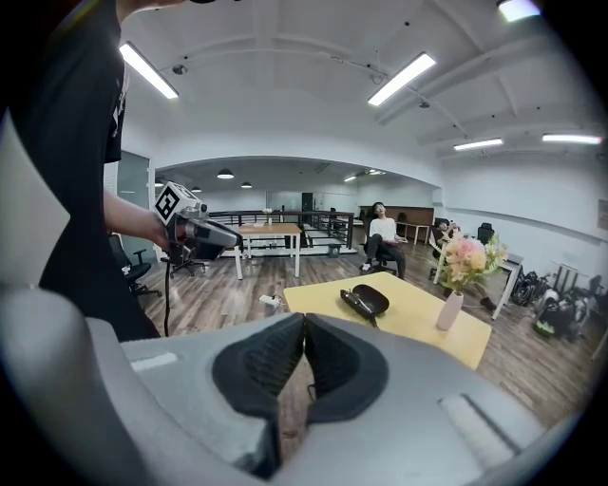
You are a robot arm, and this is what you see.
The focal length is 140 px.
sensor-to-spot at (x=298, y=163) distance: 16 feet
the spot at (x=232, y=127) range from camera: 8 feet
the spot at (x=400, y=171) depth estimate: 11 feet
